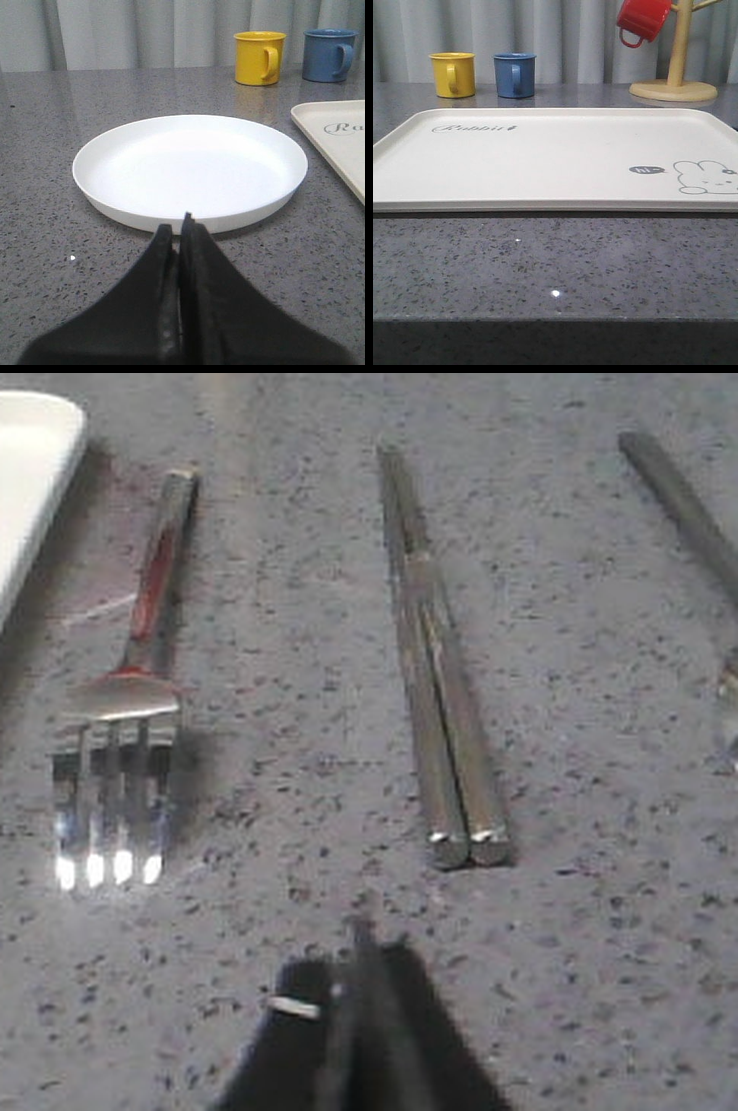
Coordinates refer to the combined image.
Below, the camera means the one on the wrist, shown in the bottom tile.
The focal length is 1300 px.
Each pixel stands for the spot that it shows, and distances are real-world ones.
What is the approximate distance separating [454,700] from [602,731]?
3.1cm

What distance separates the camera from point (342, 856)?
0.231 metres

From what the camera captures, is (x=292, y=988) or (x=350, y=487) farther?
(x=350, y=487)

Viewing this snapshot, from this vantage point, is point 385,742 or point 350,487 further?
point 350,487

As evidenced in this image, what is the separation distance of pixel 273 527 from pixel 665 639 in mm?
114

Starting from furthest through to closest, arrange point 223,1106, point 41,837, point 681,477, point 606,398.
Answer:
point 606,398 > point 681,477 > point 41,837 > point 223,1106

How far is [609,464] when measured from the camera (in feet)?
1.202

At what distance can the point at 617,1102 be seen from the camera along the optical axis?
18.3 centimetres

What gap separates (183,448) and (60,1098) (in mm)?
255

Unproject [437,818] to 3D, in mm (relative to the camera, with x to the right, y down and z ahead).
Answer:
(12, 14, 235)

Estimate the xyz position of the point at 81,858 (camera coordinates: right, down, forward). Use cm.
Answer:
(-5.2, 2.1, 23.4)

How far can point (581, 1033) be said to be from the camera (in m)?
0.193

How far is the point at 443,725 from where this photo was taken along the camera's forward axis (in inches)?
10.31

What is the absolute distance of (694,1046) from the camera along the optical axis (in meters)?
0.190

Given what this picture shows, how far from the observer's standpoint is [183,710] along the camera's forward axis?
0.898 feet

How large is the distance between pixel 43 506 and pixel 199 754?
110 mm

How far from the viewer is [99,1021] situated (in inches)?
7.90
